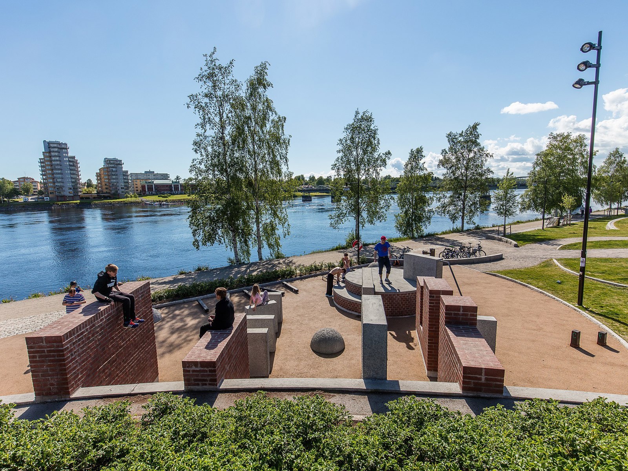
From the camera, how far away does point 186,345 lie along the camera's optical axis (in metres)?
9.41

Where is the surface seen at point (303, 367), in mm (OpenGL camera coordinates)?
(-261, -3318, -7930)

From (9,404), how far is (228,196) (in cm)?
1982

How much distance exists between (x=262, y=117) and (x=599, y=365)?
22.6 meters

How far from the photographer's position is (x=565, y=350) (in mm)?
8352

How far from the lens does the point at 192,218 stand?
76.1 ft

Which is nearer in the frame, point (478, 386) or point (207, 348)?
point (478, 386)

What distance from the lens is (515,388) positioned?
465cm

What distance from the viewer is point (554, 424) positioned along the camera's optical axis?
327cm

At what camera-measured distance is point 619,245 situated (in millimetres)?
20672

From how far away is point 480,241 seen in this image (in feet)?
86.9

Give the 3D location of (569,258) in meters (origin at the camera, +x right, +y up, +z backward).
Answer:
(14.69, -1.30, -18.19)

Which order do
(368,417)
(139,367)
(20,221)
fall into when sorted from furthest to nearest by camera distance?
(20,221)
(139,367)
(368,417)

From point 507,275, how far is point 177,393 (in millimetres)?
16058

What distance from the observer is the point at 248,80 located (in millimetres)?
22859

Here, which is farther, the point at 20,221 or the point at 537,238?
the point at 20,221

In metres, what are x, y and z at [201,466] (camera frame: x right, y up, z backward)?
(-0.98, -2.01, -2.76)

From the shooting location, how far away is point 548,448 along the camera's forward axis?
2.82m

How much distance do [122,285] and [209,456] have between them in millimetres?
5156

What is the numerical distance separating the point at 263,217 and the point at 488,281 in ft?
54.4

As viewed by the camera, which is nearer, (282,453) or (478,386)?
(282,453)

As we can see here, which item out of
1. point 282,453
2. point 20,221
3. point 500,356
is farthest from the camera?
point 20,221

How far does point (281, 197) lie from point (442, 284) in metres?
18.9
